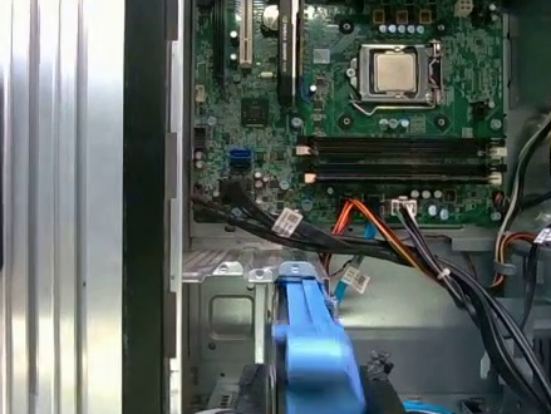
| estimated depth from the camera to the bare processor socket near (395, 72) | 380 millimetres |
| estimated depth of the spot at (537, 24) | 348 millimetres |
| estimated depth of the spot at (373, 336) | 406 millimetres |
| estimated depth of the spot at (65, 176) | 408 millimetres |
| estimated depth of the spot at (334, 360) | 126 millimetres |
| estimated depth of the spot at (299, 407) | 125 millimetres |
